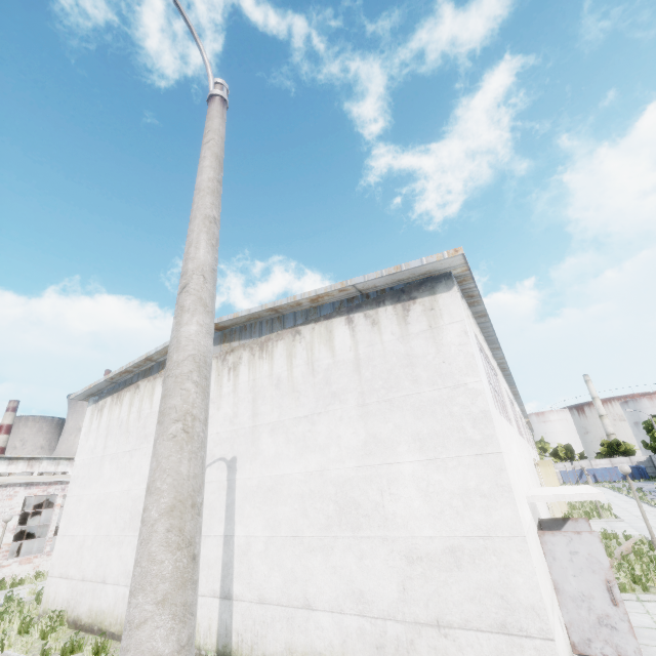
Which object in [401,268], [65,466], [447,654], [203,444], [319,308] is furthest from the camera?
[65,466]

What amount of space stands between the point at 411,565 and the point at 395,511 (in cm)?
91

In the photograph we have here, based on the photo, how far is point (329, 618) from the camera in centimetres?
668

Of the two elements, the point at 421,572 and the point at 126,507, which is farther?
the point at 126,507

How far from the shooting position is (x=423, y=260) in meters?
7.56

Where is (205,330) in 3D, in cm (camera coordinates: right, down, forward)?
(-112, 2, 301)

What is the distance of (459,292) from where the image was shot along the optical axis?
26.8 ft

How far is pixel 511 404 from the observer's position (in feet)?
59.6

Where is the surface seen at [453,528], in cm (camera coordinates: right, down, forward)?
(232, 371, 607)

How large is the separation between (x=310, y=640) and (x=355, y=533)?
7.45 feet

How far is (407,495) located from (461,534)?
3.71 feet

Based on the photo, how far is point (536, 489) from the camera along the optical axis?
9.44 meters

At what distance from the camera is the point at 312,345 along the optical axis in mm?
9234

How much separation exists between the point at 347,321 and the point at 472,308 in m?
3.78

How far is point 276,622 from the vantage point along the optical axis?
723 centimetres

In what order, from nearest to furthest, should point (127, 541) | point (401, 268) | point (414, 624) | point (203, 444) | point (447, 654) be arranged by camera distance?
point (203, 444) → point (447, 654) → point (414, 624) → point (401, 268) → point (127, 541)

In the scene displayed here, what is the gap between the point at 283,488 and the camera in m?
8.23

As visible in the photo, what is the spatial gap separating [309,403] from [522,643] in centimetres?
579

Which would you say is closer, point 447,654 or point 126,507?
point 447,654

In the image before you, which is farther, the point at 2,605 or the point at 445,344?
the point at 2,605

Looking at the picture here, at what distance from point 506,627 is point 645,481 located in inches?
2681

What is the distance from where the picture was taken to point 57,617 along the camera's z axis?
10734 mm

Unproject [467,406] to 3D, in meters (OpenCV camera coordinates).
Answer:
(2.82, 1.58, 6.62)
